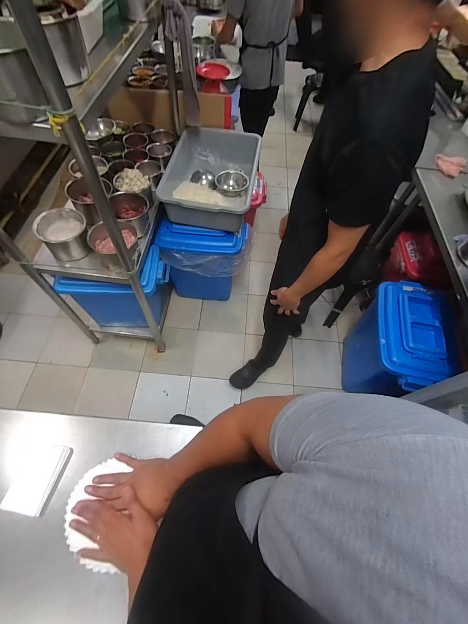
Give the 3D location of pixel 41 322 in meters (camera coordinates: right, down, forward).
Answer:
(-1.211, 0.067, 1.718)

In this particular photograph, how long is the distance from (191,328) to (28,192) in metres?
1.731

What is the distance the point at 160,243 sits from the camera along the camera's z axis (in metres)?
1.386

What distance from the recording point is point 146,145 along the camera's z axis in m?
1.355

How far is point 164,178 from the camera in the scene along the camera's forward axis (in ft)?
4.178

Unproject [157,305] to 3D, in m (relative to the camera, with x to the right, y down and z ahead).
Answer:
(-0.408, -0.037, 1.458)

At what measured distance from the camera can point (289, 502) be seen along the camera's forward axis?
208 mm

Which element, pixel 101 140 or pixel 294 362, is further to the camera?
pixel 294 362

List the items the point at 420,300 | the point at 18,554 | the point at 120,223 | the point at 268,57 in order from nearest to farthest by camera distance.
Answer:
1. the point at 18,554
2. the point at 120,223
3. the point at 420,300
4. the point at 268,57

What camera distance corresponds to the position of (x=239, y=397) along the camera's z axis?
1.548 metres

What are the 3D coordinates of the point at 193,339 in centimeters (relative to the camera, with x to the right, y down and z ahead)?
(-25.4, 17.4, 171.0)

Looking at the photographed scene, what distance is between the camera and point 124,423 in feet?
2.288

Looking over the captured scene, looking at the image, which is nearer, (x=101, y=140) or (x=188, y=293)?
(x=101, y=140)

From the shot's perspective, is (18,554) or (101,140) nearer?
(18,554)

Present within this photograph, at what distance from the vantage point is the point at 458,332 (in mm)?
1139

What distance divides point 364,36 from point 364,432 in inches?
30.50

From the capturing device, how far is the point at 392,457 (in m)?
0.182

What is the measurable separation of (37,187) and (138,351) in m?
1.709

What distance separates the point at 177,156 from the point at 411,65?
1090 millimetres

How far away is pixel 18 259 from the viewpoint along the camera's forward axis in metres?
0.973

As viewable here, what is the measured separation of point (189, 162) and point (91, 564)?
1703mm

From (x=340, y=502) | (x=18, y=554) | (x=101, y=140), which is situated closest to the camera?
(x=340, y=502)

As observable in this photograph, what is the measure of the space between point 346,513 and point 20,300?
2200 millimetres
